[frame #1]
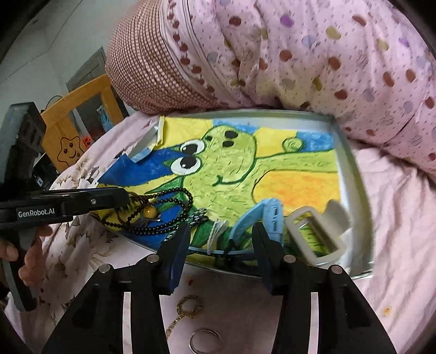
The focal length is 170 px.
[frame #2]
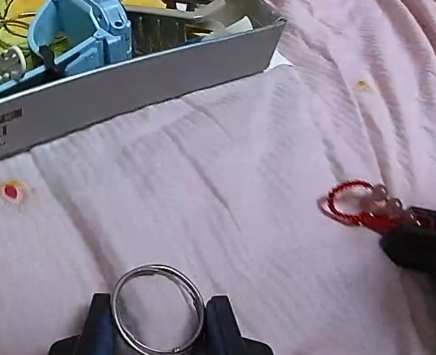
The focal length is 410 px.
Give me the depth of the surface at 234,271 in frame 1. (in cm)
12.0 centimetres.
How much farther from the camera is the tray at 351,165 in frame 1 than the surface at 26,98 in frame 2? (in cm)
2.8 centimetres.
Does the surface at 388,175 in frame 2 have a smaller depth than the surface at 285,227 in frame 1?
Nope.
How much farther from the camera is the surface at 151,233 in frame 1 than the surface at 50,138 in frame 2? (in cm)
2.8 centimetres.
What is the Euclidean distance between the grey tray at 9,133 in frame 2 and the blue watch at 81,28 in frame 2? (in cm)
6.4 centimetres.
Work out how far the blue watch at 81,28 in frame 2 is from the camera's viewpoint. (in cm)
17.2 centimetres.
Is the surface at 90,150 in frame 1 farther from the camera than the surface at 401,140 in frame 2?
Yep.
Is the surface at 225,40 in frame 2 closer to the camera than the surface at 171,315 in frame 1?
Nope.
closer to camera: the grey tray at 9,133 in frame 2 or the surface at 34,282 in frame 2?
The surface at 34,282 in frame 2.
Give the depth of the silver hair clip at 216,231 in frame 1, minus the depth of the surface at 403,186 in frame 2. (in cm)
-3.4 centimetres.
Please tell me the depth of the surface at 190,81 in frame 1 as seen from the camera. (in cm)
27.4 centimetres.
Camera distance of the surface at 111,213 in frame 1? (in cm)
19.8 centimetres.
